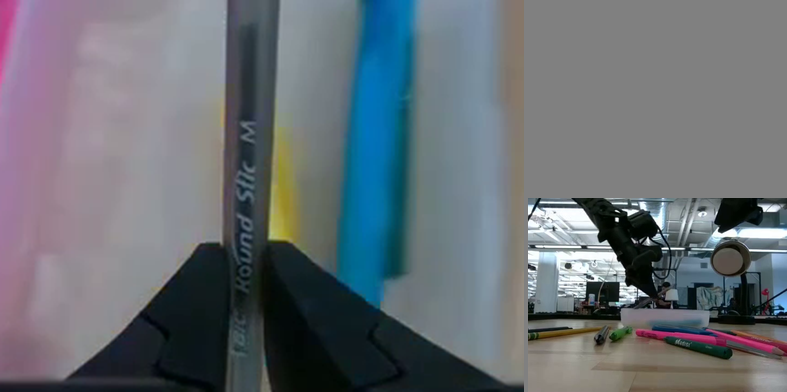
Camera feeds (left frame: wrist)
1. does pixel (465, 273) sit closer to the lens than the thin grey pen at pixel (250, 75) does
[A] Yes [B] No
[B] No
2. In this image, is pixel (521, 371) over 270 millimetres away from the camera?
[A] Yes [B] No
[B] No
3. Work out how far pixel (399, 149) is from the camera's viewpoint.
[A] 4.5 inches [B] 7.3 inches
[B] 7.3 inches
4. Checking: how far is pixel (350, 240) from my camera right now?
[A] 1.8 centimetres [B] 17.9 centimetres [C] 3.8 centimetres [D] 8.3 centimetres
[B] 17.9 centimetres
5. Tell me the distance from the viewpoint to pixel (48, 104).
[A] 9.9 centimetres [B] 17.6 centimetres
[B] 17.6 centimetres
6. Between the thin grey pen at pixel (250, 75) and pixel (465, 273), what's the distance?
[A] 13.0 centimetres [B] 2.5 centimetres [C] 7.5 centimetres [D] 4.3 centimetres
[A] 13.0 centimetres
